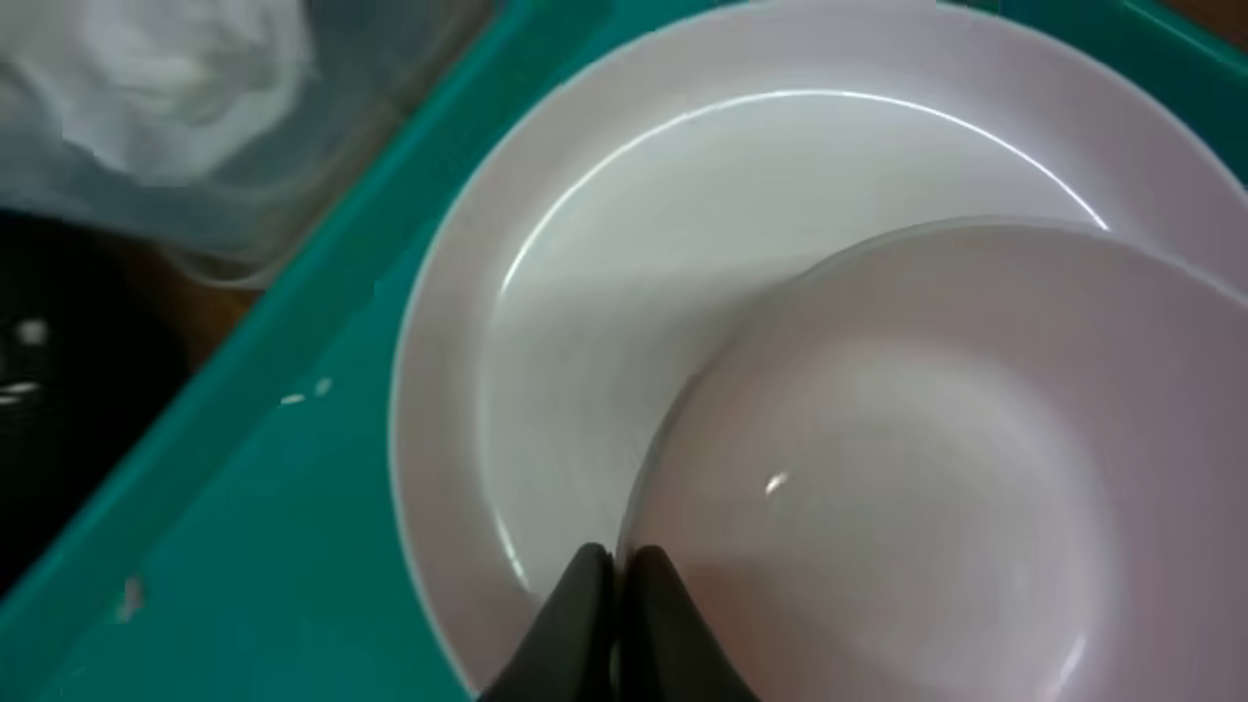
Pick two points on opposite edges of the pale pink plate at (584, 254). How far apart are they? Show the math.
Actual size ≈ 18.1 cm
Opposite edges: (392, 451), (1117, 74)
Size in the image = √((1117 - 392)² + (451 - 74)²) = 817 px
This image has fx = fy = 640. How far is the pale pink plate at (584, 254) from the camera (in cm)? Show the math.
Distance from the camera = focal length × actual size / size in the image = 640 × 18.1 / 817 = 14.2 cm
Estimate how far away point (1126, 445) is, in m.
0.115
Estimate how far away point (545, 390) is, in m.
0.154
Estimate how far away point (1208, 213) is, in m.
0.130
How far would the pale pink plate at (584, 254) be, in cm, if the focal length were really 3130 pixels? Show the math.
Distance from the camera = focal length × actual size / size in the image = 3130 × 18.1 / 817 = 69.3 cm
